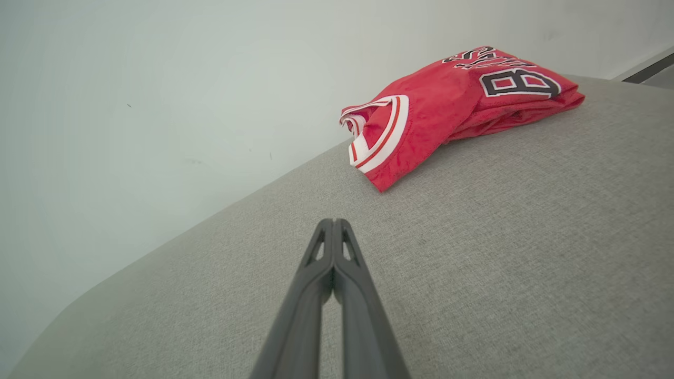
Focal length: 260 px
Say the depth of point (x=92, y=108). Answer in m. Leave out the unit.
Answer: 0.509
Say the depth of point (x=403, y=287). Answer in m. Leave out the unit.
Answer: 0.181
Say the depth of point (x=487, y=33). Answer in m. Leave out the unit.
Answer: 0.563
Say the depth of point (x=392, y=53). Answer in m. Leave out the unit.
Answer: 0.552
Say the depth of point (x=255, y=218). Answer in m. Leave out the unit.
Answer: 0.376
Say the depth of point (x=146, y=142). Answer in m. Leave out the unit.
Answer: 0.561
